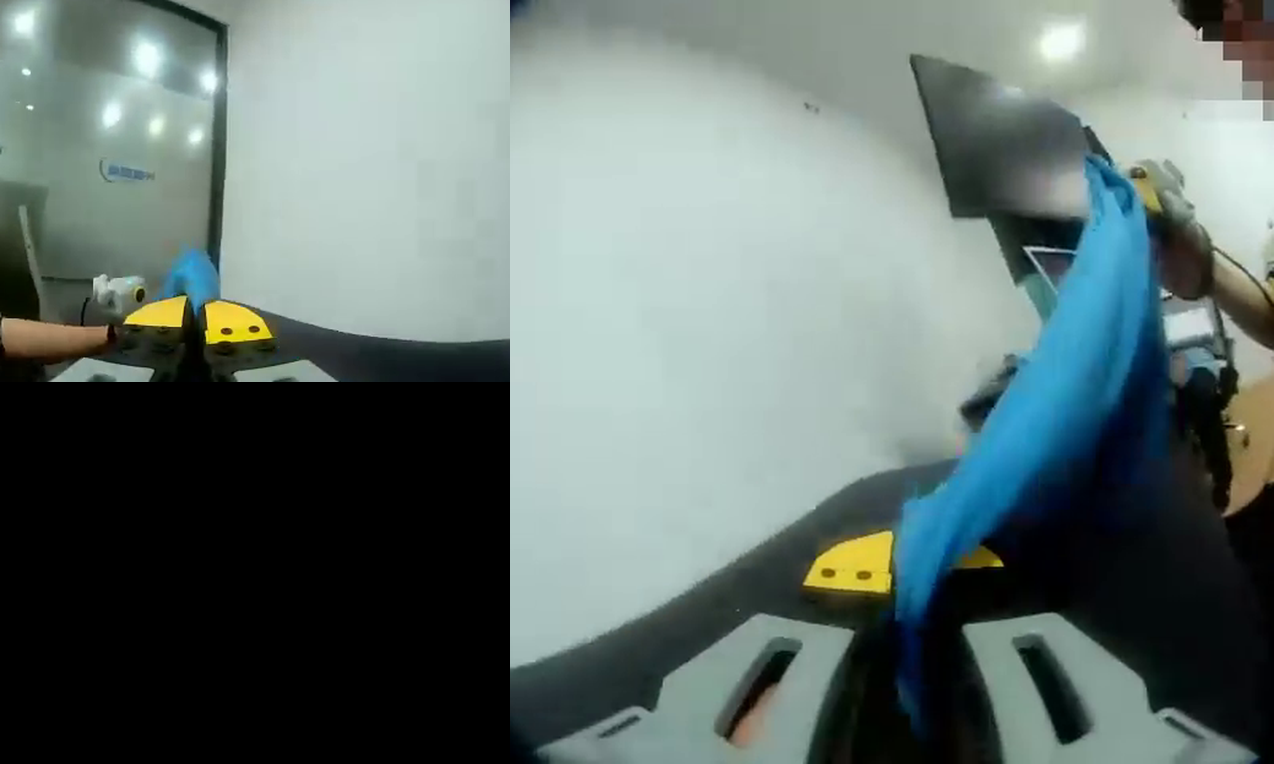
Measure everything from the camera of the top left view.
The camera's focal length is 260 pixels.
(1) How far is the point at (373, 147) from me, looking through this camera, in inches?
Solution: 28.4 inches.
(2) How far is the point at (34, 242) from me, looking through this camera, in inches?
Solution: 26.8 inches.
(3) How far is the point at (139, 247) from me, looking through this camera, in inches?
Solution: 38.5 inches.
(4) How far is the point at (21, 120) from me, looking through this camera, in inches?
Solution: 25.7 inches.
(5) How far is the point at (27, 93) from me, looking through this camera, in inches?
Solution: 26.2 inches.
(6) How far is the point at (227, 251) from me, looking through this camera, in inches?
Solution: 45.9 inches.
